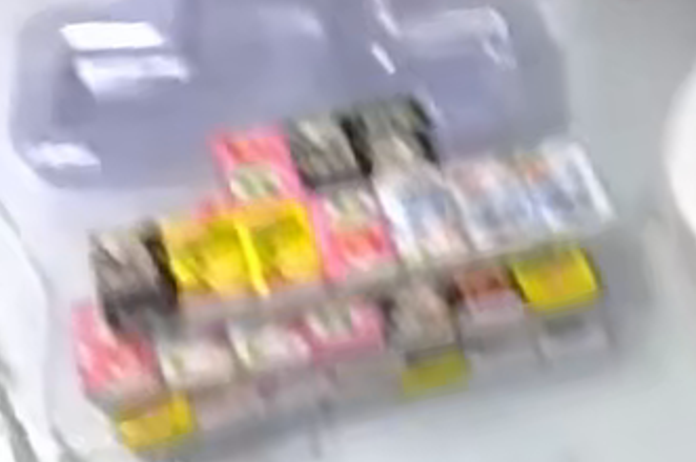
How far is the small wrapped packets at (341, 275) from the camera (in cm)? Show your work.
Endpoints: (74, 325), (611, 205)
Actual span ~ 13.1 cm
Apparent span = sqrt((611 - 74)**2 + (325 - 205)**2) = 550 px
Focal length ~ 1660 px
Depth = focal length * actual span / apparent span = 1660 * 13.1 / 550 = 39.5 cm
